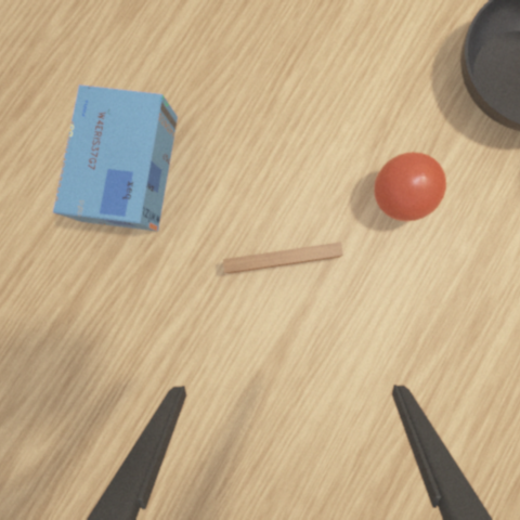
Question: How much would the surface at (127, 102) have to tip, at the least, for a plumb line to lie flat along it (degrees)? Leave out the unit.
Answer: 90

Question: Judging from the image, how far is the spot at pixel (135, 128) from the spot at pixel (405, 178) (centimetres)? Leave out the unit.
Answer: 16

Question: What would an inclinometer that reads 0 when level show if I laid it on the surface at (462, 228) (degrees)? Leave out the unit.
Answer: 0

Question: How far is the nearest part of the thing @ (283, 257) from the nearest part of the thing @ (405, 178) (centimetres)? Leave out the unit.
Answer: 3

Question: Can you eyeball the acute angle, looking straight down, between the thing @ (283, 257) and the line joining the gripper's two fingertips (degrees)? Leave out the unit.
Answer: 8

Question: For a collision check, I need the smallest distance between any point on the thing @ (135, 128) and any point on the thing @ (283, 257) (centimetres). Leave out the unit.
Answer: 5

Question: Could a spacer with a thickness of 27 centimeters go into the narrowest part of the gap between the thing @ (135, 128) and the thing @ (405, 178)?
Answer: No.

